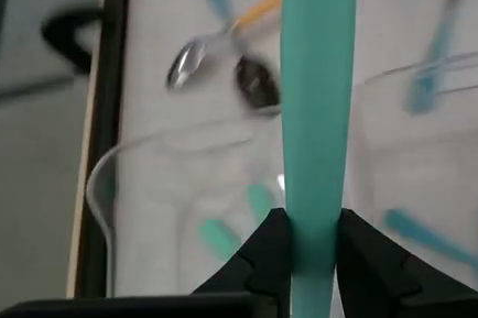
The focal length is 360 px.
Tool tip up/down in camera frame to the teal-handled spoon seen at (x=316, y=128): up
